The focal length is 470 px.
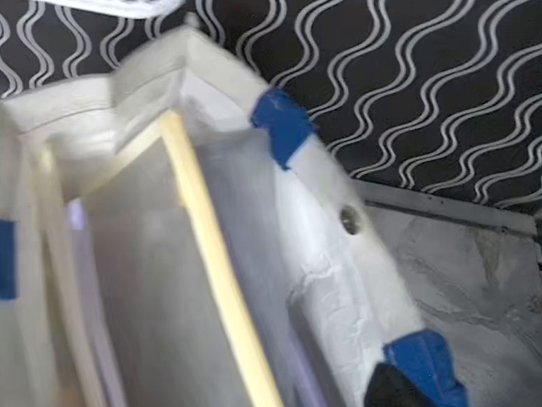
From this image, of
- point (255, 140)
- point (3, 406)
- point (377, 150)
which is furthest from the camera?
point (377, 150)

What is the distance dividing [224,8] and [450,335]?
1.150 ft

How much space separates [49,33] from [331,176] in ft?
0.97

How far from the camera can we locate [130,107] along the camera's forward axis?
0.29m

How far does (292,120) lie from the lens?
28.0 cm

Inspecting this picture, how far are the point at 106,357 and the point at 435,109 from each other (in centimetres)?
34.5

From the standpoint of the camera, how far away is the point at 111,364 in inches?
10.33

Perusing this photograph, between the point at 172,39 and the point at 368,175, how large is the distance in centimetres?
32.5

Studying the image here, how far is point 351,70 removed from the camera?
0.42m

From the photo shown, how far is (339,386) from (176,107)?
0.19 m

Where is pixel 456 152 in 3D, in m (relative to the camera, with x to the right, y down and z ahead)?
(0.175, -0.051, 0.513)

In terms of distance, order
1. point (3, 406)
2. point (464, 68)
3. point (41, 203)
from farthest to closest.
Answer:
1. point (464, 68)
2. point (41, 203)
3. point (3, 406)

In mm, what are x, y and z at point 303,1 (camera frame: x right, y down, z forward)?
(24, -145, 362)

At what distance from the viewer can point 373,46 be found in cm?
39.7

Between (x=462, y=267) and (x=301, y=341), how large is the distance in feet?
0.89

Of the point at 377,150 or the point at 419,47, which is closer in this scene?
the point at 419,47

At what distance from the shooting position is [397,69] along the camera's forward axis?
1.374 feet

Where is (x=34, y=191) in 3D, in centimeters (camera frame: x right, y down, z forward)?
(-13.9, -0.5, 26.0)

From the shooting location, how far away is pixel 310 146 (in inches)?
11.04

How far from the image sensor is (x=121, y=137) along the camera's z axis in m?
0.31

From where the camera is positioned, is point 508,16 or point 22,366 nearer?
point 22,366

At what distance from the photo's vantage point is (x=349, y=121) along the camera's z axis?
482 mm

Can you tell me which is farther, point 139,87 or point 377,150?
point 377,150
